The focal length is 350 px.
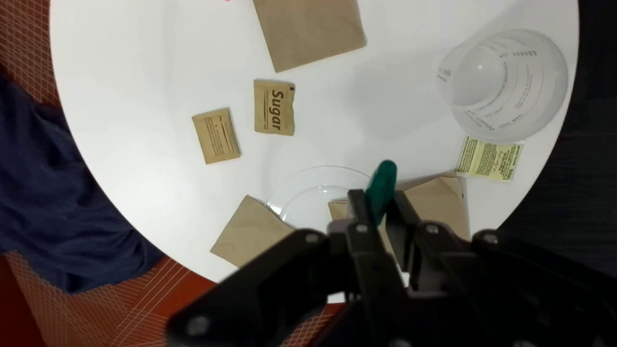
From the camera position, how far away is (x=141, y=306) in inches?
35.50

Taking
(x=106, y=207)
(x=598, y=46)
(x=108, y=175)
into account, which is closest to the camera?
(x=108, y=175)

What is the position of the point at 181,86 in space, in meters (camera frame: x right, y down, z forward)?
(-0.156, -0.106, 0.425)

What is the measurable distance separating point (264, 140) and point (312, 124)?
0.06m

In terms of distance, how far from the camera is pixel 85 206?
29.66 inches

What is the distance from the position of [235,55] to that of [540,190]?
1.18m

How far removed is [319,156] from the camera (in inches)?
17.31

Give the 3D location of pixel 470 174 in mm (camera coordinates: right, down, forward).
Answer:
(193, 0, 427)

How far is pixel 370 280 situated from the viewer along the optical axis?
0.09 meters

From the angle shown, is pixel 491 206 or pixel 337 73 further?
pixel 491 206

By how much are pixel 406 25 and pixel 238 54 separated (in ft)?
0.62

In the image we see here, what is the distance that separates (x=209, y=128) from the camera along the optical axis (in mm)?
436

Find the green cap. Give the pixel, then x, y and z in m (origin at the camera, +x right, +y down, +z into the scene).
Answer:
(384, 179), at (0.034, 0.002, 0.162)

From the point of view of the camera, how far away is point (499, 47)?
36.0 centimetres

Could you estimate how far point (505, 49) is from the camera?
0.35 meters

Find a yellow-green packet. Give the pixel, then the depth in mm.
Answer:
[489, 158], 417 mm

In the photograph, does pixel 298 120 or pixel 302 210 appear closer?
pixel 298 120

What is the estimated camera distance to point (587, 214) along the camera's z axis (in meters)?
1.20

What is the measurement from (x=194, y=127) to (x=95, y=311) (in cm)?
76.5
